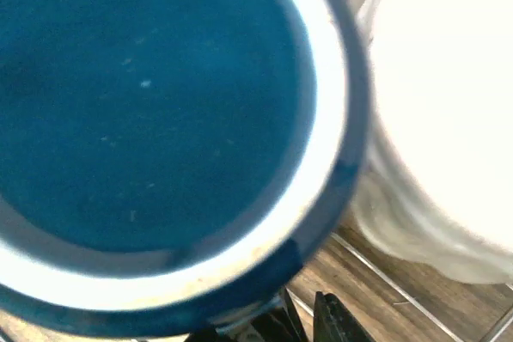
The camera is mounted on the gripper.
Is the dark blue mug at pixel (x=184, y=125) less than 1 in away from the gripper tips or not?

no

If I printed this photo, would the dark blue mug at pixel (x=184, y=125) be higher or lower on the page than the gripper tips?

higher

